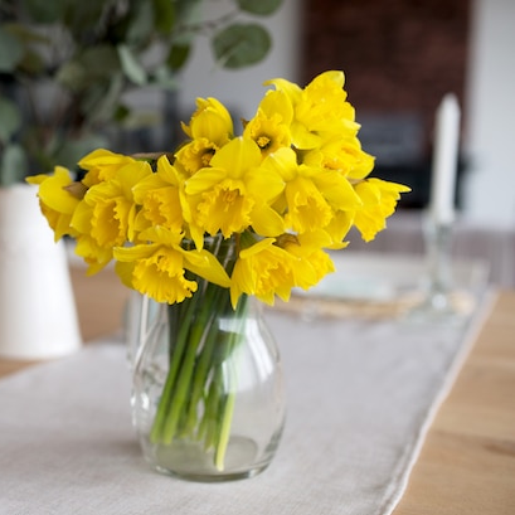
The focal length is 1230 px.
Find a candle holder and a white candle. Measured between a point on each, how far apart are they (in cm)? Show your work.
Candle holder: pixel (438, 277), depth ≈ 169.8 cm
White candle: pixel (445, 160), depth ≈ 166.9 cm
Difference in the image plane ≈ 16.0 cm
Depth difference = 169.8 − 166.9 = 2.9 cm
Total distance = √(difference in the image plane² + depth difference²) = √(16.0² + 2.9²) = 16.3 cm
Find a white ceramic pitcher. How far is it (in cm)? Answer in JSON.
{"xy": [20, 278], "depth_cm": 148.7}
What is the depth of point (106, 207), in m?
1.049
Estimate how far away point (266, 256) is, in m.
1.030
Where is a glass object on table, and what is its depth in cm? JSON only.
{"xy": [209, 389], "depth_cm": 108.9}
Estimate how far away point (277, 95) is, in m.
1.018
